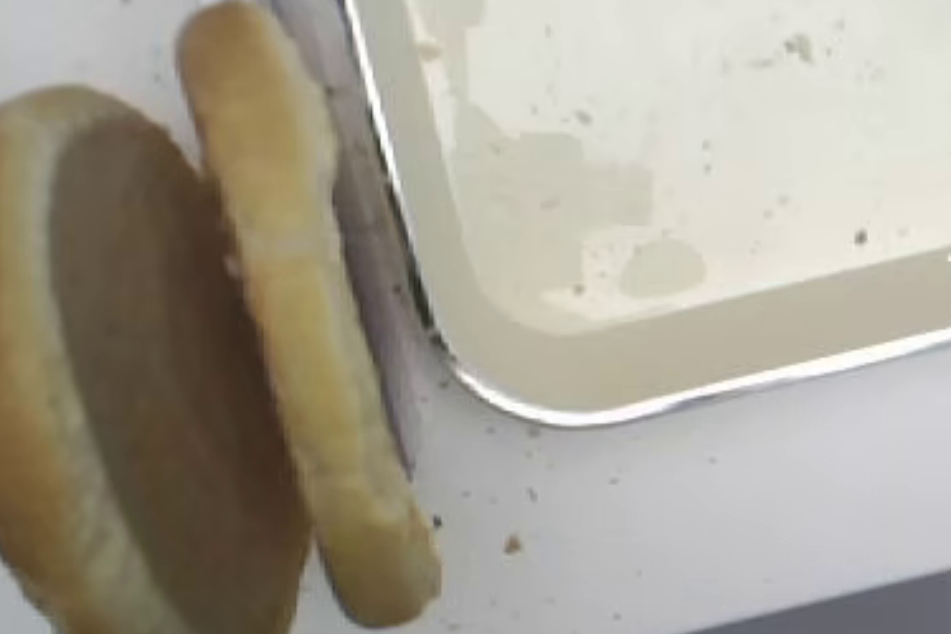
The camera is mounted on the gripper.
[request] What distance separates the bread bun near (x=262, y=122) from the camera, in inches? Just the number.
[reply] 5.7
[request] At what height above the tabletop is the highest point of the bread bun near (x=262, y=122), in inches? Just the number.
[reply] 3.5
